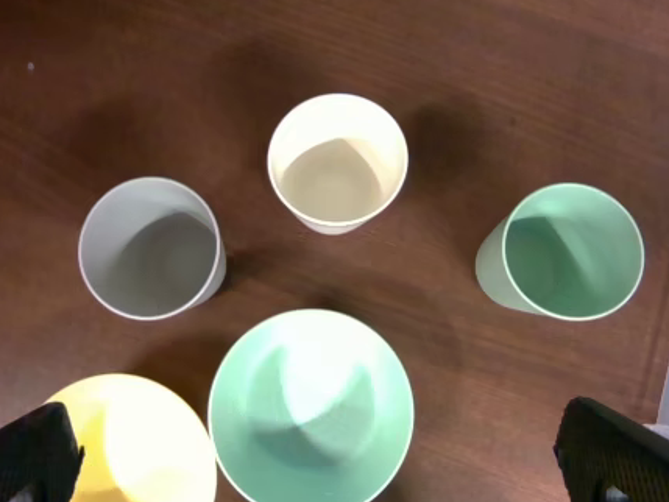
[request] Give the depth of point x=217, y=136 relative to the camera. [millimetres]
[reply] 371
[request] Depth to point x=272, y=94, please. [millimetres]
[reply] 377
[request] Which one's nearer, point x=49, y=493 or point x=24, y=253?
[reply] point x=49, y=493
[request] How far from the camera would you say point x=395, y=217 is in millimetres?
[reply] 365
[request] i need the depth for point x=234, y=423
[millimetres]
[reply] 318
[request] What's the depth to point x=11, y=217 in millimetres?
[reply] 357
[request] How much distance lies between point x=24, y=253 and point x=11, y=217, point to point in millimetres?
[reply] 29
